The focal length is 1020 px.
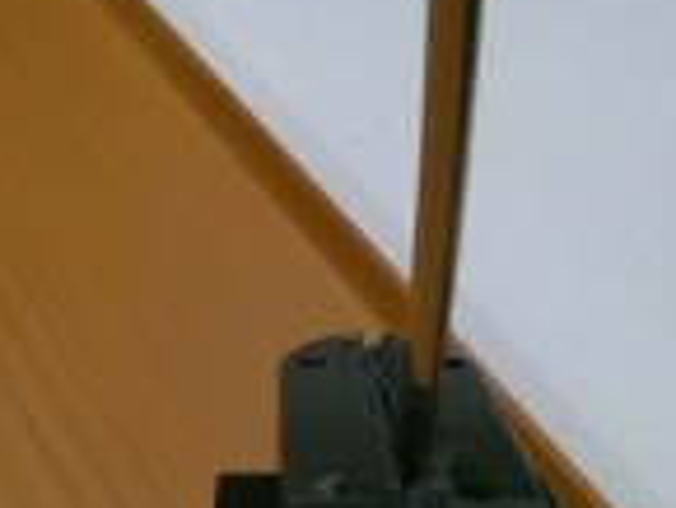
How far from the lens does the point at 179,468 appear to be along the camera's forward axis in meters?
0.223

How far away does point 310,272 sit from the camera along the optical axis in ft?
0.857

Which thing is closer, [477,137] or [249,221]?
[249,221]

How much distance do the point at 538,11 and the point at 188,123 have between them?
0.414ft

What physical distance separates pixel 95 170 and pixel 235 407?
85 millimetres

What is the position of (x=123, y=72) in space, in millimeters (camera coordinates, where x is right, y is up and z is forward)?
(-64, 54, 303)

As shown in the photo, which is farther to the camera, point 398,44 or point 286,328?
point 398,44

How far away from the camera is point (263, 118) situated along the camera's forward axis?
30.2 cm

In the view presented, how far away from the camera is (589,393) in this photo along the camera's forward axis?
251 mm

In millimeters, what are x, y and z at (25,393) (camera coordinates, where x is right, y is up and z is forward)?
(-74, -33, 232)

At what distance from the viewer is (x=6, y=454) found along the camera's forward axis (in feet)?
0.728

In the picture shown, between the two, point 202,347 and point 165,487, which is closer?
point 165,487

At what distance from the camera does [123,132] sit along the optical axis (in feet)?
0.943

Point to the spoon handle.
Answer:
(449, 62)

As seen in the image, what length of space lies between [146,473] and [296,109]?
127 mm

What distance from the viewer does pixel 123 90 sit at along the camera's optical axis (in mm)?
298

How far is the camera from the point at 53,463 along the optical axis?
222mm

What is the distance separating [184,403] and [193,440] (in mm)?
10
